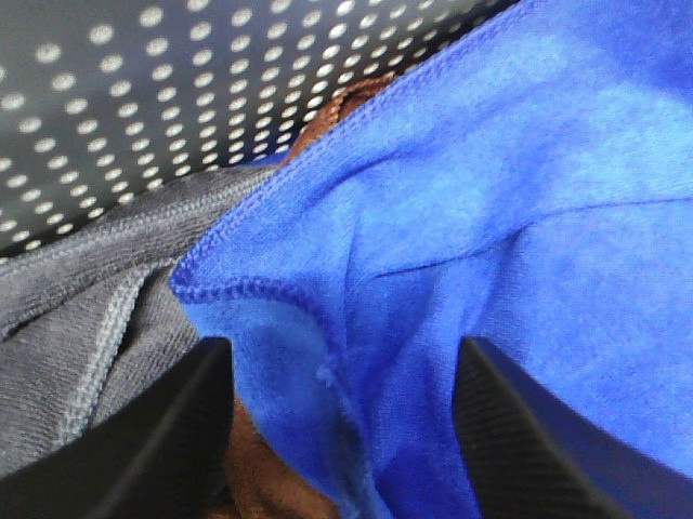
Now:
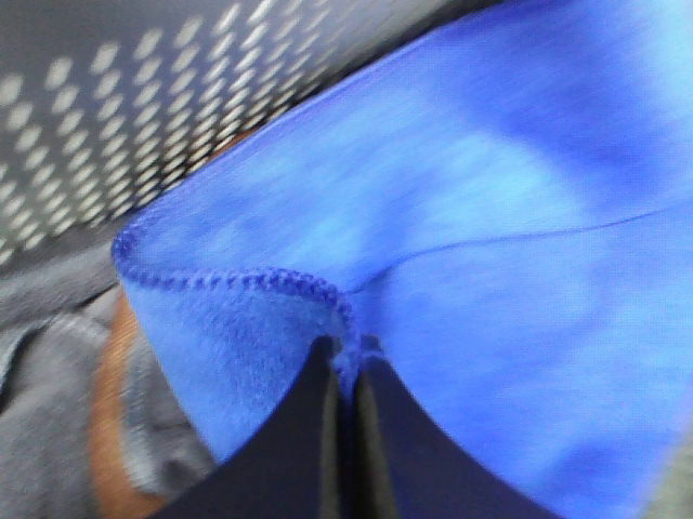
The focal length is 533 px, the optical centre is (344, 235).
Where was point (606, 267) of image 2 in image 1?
out of view
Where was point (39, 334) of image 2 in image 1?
[163, 273]
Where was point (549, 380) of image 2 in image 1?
out of view
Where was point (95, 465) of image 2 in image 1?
hidden
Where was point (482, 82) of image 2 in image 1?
[637, 24]
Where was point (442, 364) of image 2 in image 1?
[578, 334]
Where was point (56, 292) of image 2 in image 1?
[179, 235]
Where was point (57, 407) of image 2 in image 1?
[179, 348]
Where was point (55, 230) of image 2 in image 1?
[177, 175]
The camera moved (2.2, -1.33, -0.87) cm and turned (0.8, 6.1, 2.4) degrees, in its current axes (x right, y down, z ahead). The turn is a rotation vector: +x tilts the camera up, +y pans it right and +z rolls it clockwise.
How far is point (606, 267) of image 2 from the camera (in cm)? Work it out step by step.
Same point in image 1: out of view, so can't triangulate
Depth ≈ 19.3 cm
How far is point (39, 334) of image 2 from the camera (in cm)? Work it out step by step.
Same point in image 1: (163, 273)
Lens distortion: small
With the camera's turn undone = (163, 273) rotated by (-0.8, -6.1, -2.4) degrees = (99, 291)
Shift in x = 99 − 39 = 60 px
Pixels from centre = 99 − 344 = -245 px
Depth = (focal length × move right − pixels from centre × move ahead) / shift = (533 × 2.2 − (-245) × (-0.87)) / 60 = (1172.6 − 213.15) / 60 = 959.45 / 60 = 16.0 cm
